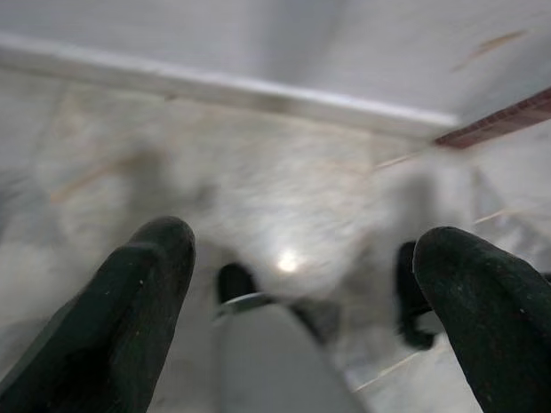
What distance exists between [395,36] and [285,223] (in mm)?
358

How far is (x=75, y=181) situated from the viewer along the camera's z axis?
0.624m

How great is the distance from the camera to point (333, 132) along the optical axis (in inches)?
26.81

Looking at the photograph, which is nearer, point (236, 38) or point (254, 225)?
point (236, 38)

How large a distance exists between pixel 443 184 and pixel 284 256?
34.3 cm

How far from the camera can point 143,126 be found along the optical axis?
64.3cm

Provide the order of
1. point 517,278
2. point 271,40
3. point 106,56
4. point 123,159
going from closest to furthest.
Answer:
point 517,278
point 271,40
point 106,56
point 123,159

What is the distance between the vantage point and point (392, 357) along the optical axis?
0.658 m

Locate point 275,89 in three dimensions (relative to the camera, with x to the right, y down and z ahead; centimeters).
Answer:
(0.1, -18.8, 58.1)

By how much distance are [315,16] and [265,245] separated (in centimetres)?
38.7

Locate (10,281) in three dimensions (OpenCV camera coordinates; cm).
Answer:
(-43.7, 12.3, 59.9)

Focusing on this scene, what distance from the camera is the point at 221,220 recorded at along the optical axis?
25.44 inches

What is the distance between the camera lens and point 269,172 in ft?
2.172

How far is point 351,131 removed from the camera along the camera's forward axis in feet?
2.249

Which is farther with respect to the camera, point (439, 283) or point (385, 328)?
point (385, 328)

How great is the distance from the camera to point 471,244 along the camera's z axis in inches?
3.34

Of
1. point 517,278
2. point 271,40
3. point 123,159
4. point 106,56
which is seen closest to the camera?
point 517,278

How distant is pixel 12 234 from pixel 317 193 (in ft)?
1.720

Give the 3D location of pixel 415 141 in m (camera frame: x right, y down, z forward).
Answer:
(0.273, -0.126, 0.699)

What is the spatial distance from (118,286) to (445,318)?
75mm

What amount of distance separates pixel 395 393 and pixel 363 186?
1.266 ft

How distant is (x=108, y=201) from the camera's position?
62.7 centimetres
